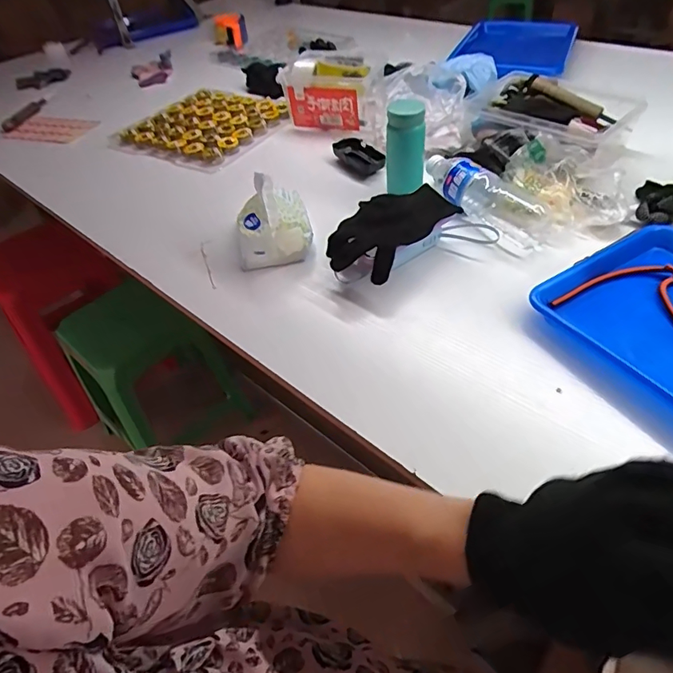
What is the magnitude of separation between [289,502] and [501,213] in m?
0.545

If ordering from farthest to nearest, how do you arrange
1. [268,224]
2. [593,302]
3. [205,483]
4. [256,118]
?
1. [256,118]
2. [268,224]
3. [593,302]
4. [205,483]

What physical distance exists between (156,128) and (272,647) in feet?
3.070

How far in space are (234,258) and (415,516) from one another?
46.9 cm

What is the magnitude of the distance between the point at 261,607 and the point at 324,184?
0.667m

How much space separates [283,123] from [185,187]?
10.06 inches

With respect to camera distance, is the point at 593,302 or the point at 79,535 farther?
the point at 593,302

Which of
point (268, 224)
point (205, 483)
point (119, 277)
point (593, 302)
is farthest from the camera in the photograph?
point (119, 277)

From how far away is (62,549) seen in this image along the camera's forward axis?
0.183m

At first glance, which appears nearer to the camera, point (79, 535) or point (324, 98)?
point (79, 535)

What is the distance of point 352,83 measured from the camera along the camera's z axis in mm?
906

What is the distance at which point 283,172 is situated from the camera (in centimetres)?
91.0

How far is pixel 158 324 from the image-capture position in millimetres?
1079

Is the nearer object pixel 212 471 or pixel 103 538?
pixel 103 538

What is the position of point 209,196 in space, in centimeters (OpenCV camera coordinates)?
(-26.6, -29.3, 98.8)

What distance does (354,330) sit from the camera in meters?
0.609

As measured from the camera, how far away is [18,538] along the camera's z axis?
0.173 m

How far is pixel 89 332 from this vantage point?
43.91 inches

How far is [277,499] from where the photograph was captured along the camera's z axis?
1.024 ft

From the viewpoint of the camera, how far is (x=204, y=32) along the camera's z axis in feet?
5.181

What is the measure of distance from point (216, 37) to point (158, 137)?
82.8 centimetres

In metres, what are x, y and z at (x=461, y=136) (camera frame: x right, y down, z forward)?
(0.223, -0.357, 0.842)

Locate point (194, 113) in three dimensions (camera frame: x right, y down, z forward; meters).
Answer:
(-0.314, -0.493, 1.047)
